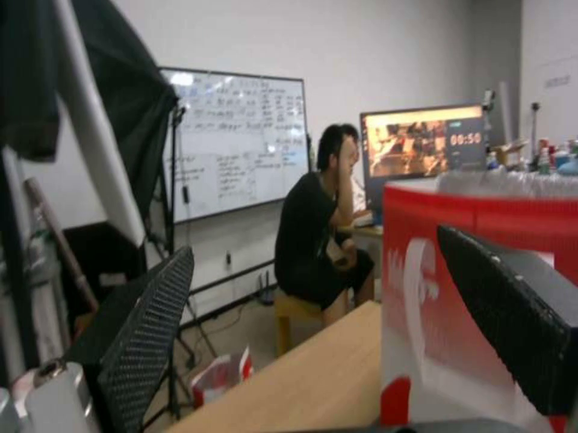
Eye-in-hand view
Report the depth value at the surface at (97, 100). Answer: The surface at (97, 100) appears at a camera distance of 0.84 metres.
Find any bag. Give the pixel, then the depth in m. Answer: (422, 313), 0.36 metres
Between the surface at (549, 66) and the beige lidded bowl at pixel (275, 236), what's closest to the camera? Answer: I don't see a beige lidded bowl.
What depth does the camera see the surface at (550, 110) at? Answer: The camera sees the surface at (550, 110) at a depth of 4.58 metres.
